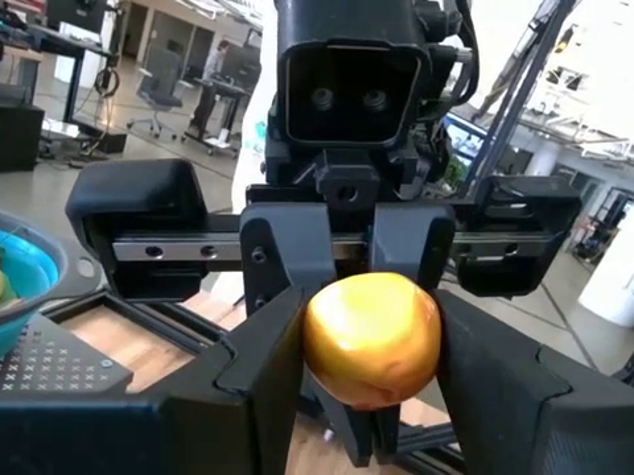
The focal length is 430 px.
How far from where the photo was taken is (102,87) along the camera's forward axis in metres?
4.304

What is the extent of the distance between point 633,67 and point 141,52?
5.547m

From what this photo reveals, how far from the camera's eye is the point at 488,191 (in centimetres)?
17.1

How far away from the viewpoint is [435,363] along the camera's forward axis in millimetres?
88

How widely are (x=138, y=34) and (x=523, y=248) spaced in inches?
236.10

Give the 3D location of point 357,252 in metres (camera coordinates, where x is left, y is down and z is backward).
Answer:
(-0.016, 0.006, -0.168)

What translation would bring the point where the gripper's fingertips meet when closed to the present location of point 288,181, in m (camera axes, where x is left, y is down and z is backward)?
(0.024, -0.042, -0.062)

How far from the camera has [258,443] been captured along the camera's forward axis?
60 mm

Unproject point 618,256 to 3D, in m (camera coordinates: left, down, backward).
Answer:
(-3.459, 0.220, -4.761)

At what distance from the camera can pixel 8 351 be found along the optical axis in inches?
13.90

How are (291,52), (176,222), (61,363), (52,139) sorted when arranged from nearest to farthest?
(291,52), (176,222), (61,363), (52,139)

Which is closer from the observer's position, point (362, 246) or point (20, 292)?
point (362, 246)

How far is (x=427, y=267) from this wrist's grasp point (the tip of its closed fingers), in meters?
0.051

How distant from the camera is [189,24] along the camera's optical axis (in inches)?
206.21

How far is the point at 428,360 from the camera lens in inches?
3.36

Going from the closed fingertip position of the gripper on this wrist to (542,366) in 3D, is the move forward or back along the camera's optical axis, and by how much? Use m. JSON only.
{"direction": "back", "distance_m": 0.044}

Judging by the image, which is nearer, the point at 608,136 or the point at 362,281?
the point at 362,281

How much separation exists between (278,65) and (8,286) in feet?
1.201

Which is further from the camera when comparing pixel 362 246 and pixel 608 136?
pixel 608 136

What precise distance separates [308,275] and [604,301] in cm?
583.7

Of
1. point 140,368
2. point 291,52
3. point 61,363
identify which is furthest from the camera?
point 140,368

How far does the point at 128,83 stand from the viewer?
5.183 meters

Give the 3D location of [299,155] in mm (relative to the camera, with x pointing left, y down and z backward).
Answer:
(7, -32, -169)

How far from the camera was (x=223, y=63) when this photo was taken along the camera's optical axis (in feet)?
17.704

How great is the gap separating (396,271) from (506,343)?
67mm

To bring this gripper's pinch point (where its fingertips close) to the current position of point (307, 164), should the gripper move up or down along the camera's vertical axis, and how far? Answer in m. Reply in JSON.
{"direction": "up", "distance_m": 0.049}

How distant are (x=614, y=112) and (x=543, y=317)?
97.15 inches
